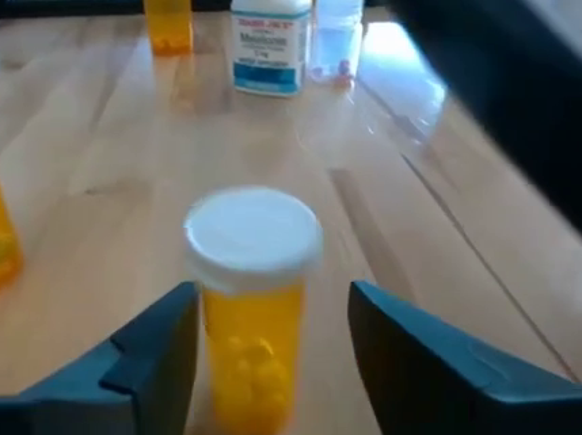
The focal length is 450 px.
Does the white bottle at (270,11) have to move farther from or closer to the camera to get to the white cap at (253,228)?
Closer

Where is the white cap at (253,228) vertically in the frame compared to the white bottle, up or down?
Down

